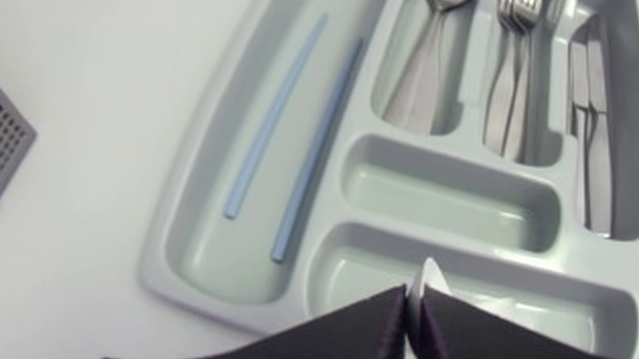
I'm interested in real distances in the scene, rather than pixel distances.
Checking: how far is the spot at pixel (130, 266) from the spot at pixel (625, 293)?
29.8 centimeters
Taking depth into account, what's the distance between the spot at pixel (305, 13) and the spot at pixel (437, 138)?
16.7 centimeters
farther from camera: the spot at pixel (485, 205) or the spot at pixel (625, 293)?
the spot at pixel (485, 205)
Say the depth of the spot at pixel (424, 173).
26.8 centimeters
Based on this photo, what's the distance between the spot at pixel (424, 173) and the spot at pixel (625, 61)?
20.2 centimeters
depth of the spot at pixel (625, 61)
29.9 centimeters
